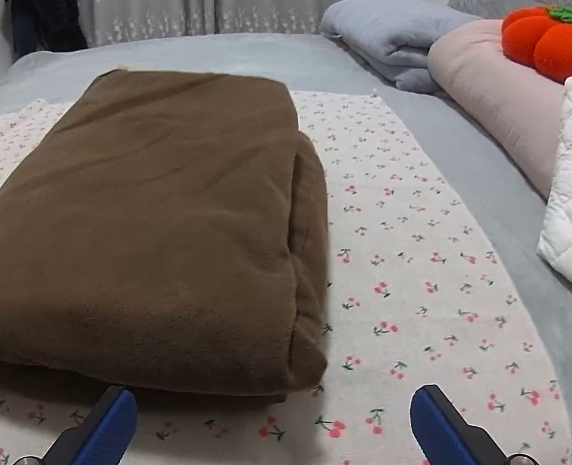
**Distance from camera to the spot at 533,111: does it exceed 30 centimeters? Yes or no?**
Yes

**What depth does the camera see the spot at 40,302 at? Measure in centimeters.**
16.1 centimeters

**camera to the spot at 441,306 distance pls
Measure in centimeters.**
26.1 centimeters

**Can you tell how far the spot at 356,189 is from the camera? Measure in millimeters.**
384 millimeters

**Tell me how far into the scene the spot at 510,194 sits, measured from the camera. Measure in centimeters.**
44.3 centimeters

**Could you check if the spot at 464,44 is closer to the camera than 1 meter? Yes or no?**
Yes

